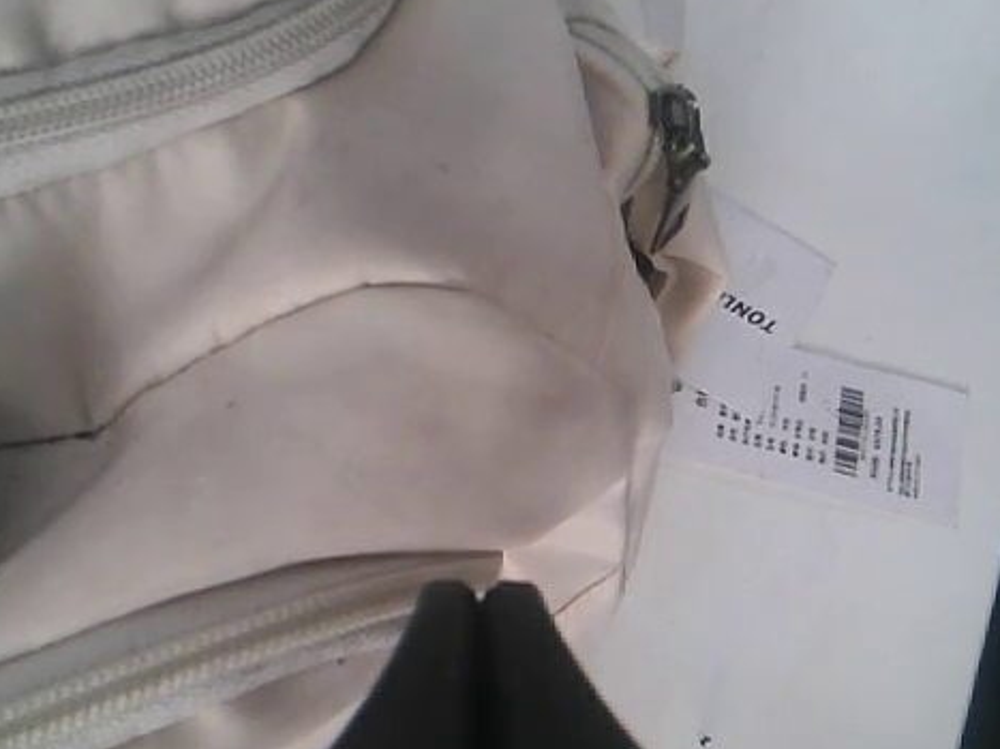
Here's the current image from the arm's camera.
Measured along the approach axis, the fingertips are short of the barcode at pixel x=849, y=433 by 0.222 m.
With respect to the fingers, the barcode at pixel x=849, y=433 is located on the right.
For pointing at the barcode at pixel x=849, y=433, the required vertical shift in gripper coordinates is down.
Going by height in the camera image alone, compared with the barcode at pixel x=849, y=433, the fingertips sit lower.
